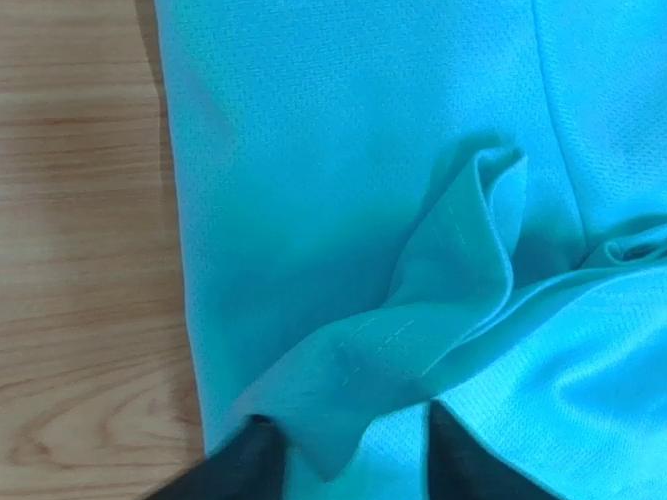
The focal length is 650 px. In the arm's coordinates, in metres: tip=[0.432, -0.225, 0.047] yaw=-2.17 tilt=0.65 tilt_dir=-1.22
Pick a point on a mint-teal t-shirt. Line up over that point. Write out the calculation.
Mint-teal t-shirt: pixel (612, 402)
Going straight down, the gripper lands at: (355, 415)
Error right in the picture ≈ 0.081 m
Error up in the picture ≈ -0.014 m
Picture right, in the arm's axes = (cos(yaw), sin(yaw)) = (cos(-2.17), sin(-2.17)) = (-0.564, -0.826)
Picture up, in the arm's axes = (-sin(yaw), cos(yaw)) = (0.826, -0.564)
Move = error right · picture right + error up · picture up = 0.081 · (-0.564, -0.826) + (-0.014) · (0.826, -0.564) = (-0.057, -0.059) m
Target = tip + move = (0.432, -0.225) + (-0.057, -0.059) = (0.375, -0.284) m
Length of the move = √((-0.057)² + (-0.059)²) = 0.082 m
Lined up to begin with (within 0.02 m)? 0.082 ≥ 0.02, so no
